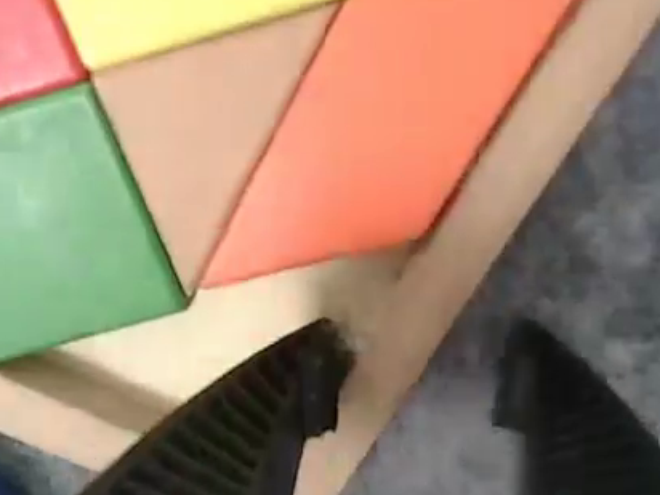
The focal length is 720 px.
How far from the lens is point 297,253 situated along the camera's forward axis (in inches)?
4.41

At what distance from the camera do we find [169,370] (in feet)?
0.430

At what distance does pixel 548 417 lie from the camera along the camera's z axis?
0.327ft

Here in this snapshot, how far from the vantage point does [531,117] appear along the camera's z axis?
10.1 centimetres

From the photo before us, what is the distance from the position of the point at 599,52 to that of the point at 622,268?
3.6 centimetres

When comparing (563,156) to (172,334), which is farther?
(172,334)

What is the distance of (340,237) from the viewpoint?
110mm

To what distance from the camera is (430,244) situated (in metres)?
0.111

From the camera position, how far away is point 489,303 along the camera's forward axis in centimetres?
11.7

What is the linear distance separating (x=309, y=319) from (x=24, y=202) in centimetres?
4.7

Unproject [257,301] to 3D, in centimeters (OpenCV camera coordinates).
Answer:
(-1.2, 0.9, 12.4)

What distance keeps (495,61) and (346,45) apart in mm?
21

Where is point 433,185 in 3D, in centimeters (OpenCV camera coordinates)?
(1.5, -0.9, 10.6)

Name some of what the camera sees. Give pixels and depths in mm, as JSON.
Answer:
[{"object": "square wooden tray", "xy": [524, 151], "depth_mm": 103}, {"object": "plain wooden triangle", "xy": [209, 109], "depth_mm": 104}, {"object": "orange parallelogram", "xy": [409, 117], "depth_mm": 102}, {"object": "green square", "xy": [16, 221], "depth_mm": 112}]

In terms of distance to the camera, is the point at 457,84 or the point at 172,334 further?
the point at 172,334

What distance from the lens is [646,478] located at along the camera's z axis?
0.088 m

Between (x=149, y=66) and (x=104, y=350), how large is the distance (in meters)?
0.053
